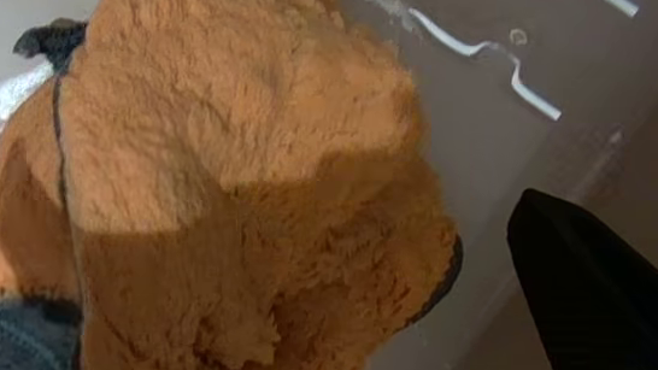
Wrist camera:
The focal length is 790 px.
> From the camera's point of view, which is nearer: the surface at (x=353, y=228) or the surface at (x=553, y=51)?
The surface at (x=353, y=228)
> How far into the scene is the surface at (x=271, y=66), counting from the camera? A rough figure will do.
14cm
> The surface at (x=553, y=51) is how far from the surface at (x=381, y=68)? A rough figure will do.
7cm
